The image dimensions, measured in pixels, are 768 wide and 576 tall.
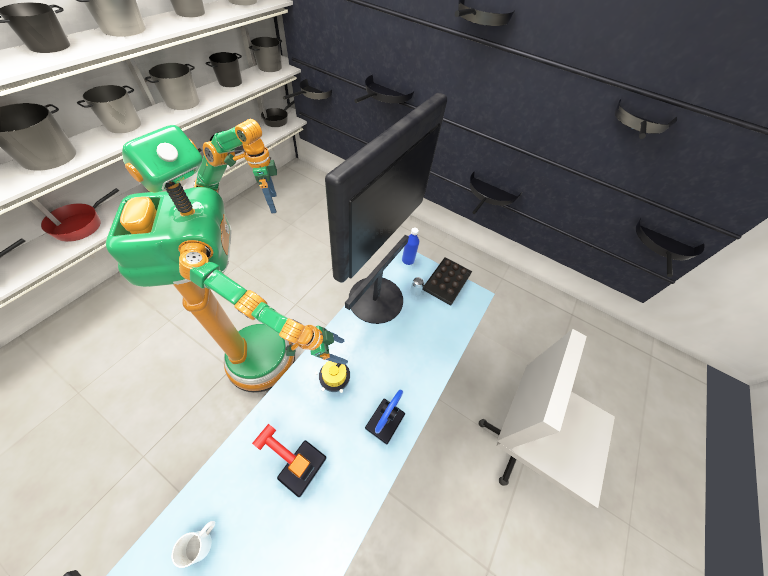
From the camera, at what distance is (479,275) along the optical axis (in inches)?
103.03

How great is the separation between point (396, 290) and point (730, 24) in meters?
1.659

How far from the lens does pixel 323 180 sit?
3151 mm

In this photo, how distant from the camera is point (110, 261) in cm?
225.0

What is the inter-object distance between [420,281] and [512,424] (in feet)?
2.425

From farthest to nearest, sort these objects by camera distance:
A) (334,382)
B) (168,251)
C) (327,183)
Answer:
(334,382) → (168,251) → (327,183)

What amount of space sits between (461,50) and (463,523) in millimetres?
2574

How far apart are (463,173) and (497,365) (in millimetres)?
1385

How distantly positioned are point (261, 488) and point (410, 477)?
3.273 feet

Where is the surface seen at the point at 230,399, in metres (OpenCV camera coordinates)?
(-0.935, 0.679, 1.893)

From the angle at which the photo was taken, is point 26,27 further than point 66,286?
No

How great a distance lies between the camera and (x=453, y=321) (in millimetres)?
1435

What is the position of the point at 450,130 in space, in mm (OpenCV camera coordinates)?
(445, -1053, 2076)

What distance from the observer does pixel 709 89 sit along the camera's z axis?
1.331 metres

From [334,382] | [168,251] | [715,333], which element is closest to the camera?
[168,251]

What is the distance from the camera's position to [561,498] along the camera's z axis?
174.6 cm

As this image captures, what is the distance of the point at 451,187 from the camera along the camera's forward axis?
2.370 meters

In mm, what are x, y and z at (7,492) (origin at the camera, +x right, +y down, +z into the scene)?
(-1885, 1024, 1555)

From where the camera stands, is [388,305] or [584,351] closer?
[388,305]

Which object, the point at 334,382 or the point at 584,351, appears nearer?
the point at 334,382

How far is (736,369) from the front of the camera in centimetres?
221.9

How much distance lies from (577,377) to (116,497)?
2.810 metres

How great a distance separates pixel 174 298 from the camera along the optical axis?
2.249 meters
